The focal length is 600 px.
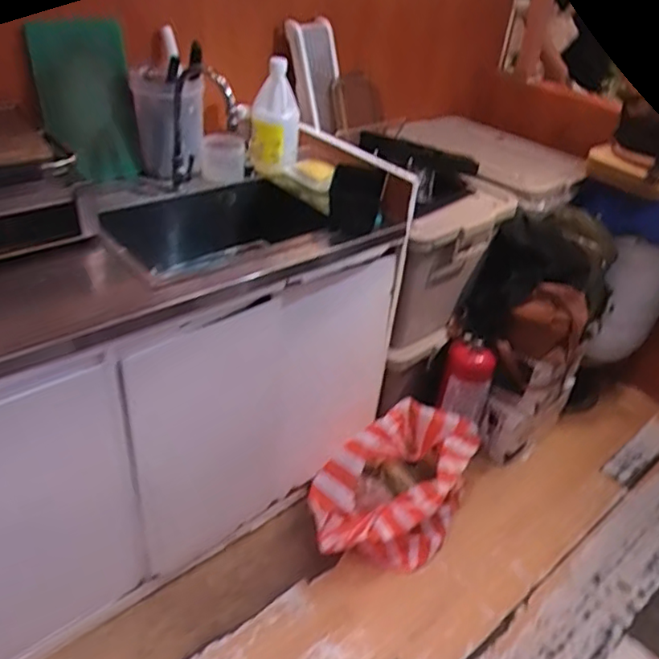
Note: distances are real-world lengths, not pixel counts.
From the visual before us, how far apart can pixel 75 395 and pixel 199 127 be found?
2.281ft

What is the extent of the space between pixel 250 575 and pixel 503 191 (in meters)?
1.160

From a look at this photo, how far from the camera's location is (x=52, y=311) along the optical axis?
1.013 m

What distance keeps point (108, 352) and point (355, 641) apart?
2.825ft

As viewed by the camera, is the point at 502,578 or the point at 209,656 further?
the point at 502,578

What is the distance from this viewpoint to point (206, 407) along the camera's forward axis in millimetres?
1315

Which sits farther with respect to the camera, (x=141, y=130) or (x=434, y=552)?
(x=434, y=552)

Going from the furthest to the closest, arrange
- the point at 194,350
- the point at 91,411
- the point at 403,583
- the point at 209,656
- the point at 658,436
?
the point at 658,436
the point at 403,583
the point at 209,656
the point at 194,350
the point at 91,411

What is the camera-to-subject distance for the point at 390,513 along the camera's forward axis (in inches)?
55.00

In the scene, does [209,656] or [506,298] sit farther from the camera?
[506,298]

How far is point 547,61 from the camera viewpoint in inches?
81.77

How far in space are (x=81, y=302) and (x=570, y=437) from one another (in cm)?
148.9

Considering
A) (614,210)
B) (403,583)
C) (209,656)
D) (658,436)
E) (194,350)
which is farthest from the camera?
(658,436)

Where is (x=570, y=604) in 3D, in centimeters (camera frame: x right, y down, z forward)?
(57.7, 66.0, 142.8)

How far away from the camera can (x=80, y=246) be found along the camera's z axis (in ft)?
3.601

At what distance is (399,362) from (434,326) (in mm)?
163

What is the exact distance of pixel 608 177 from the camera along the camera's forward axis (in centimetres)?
157.6

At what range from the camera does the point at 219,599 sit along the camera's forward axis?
1.355 meters

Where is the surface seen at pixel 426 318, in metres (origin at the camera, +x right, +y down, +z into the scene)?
(0.262, -0.029, 1.608)

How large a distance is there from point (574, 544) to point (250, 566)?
2.754ft

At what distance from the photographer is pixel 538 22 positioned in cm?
204.7

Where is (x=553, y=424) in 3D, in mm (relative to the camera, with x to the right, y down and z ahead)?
(692, 294, 1841)

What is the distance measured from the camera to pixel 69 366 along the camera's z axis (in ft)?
2.994
